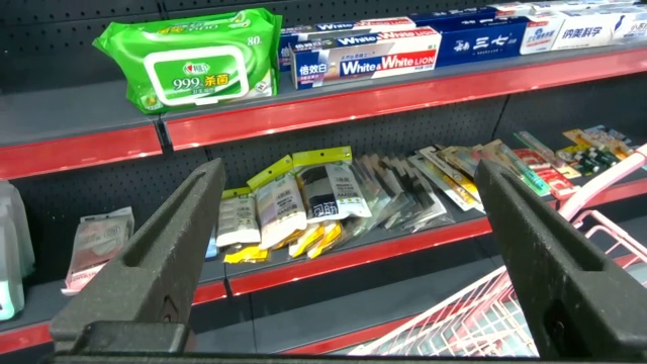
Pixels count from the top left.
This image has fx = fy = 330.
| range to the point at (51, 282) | 29.2 inches |
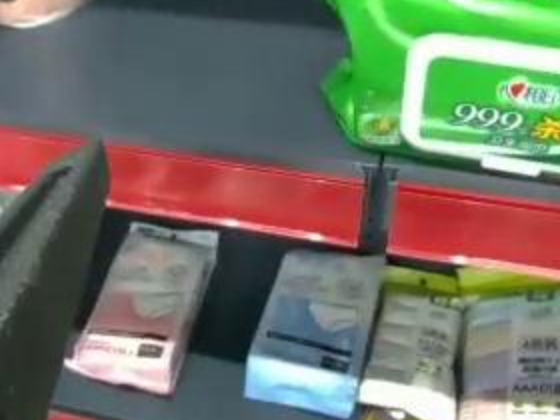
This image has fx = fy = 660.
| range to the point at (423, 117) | 12.7 inches |
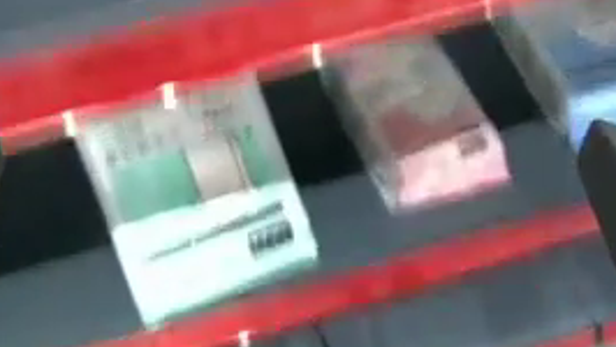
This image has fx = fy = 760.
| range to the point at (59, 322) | 25.9 inches |
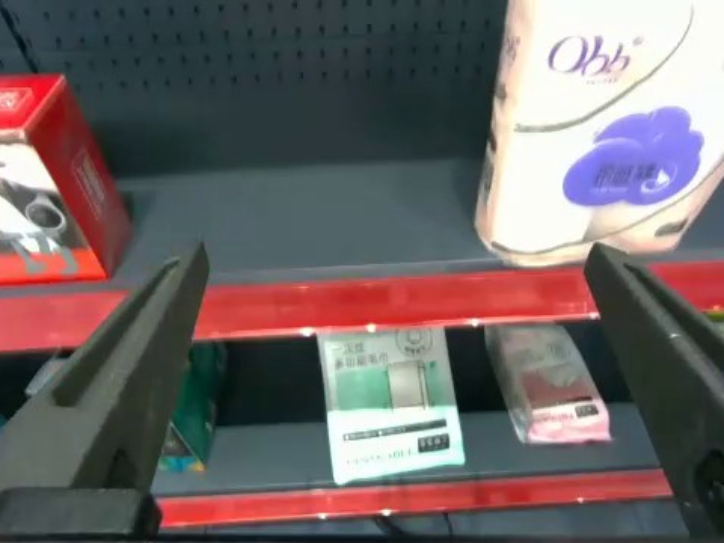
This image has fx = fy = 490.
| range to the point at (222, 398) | 27.3 inches |
